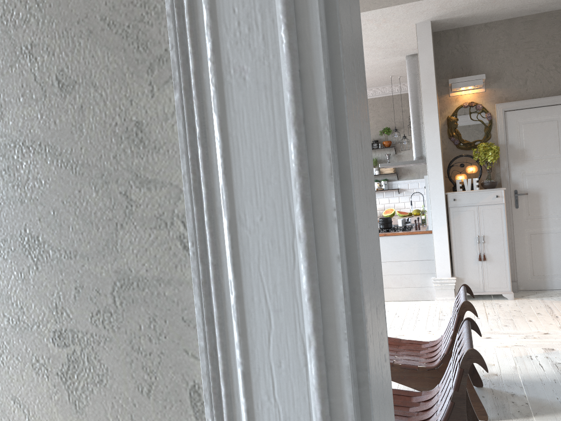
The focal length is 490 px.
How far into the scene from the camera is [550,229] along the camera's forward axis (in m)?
5.80

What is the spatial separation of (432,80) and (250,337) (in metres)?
5.58

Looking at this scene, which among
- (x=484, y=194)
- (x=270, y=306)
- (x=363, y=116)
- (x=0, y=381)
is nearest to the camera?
(x=270, y=306)

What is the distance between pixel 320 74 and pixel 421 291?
5.66 meters

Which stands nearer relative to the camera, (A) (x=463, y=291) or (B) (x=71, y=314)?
(B) (x=71, y=314)

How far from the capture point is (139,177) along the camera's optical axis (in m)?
0.66

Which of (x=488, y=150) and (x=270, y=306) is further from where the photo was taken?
(x=488, y=150)

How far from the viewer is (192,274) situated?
0.61 m

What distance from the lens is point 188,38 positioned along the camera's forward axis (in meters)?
0.60

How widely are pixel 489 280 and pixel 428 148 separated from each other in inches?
66.8

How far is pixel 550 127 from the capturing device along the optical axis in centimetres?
574

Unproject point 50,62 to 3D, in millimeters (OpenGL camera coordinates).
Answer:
(-359, 211, -692)

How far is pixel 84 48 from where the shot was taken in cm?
67

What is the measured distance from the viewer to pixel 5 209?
0.73m

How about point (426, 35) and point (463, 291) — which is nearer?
point (463, 291)

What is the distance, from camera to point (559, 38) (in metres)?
5.67

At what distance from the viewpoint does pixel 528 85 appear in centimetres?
580

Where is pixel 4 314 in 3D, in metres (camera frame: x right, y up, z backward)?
(-0.46, -0.16, -0.75)

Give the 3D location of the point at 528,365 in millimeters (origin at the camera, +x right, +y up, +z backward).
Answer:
(1698, -1159, -3621)

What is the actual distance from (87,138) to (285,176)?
1.01 ft

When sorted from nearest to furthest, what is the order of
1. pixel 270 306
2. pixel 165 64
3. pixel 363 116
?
pixel 270 306, pixel 165 64, pixel 363 116

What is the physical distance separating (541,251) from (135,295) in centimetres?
605

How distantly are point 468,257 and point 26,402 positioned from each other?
553 cm
